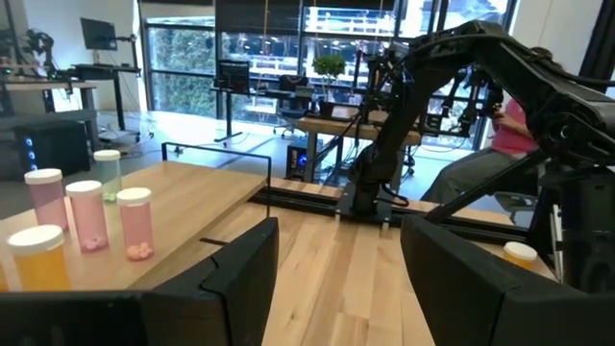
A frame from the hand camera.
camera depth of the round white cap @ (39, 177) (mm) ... 289
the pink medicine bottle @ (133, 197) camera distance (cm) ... 26.0
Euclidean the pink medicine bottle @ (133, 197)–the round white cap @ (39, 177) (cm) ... 11.0
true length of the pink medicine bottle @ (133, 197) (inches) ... 2.6
